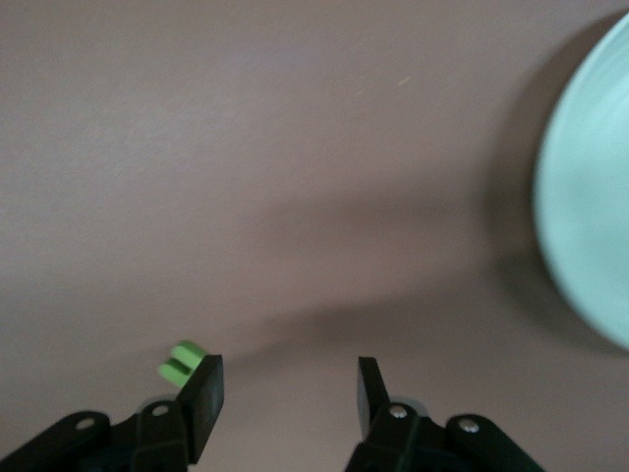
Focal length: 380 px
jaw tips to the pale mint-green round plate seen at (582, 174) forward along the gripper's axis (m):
0.046
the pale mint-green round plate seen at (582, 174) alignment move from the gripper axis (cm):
right: 15.3 / up: 8.8
